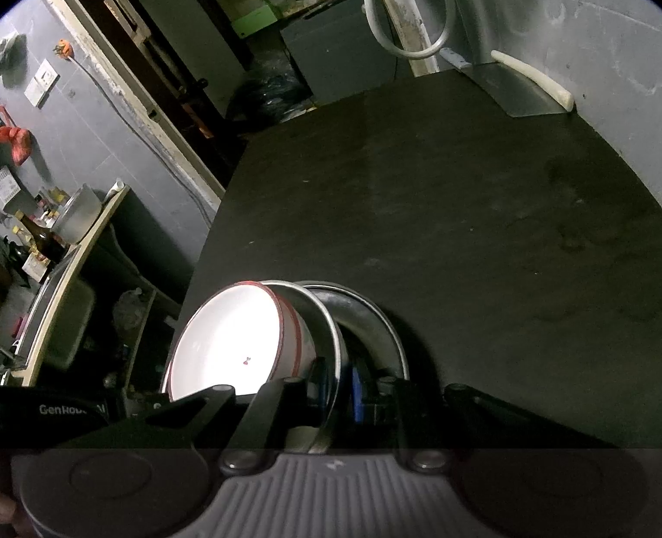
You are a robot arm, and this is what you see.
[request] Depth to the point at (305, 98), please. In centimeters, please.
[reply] 148.2 centimeters.
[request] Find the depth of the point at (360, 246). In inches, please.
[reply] 11.3 inches.
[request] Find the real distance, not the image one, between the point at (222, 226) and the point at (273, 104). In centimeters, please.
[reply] 132.8 centimeters.
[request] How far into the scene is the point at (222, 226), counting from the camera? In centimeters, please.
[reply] 41.5 centimeters.
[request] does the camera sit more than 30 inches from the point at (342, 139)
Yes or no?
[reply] No.
